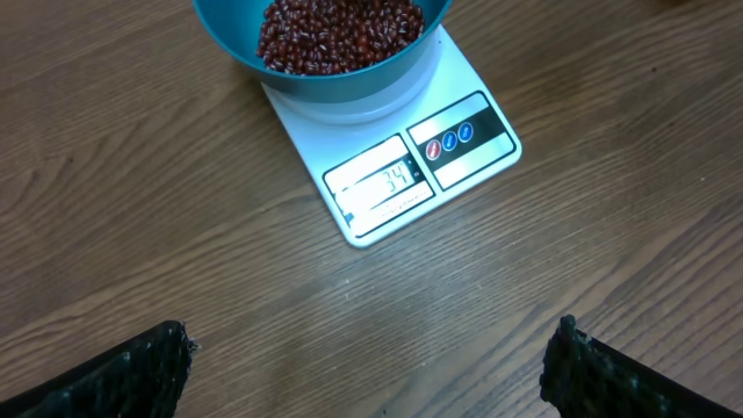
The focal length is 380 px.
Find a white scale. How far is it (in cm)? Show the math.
Pixel: (398, 149)
Edges: (309, 170), (479, 77)
Size in the image = √((479 − 309)² + (170 − 77)²) = 194 px
True size ≈ 15.1 cm
Depth = focal length × true size / size in the image = 380 × 15.1 / 194 = 29.6 cm
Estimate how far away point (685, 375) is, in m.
0.259
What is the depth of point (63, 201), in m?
0.308
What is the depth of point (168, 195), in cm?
30.5
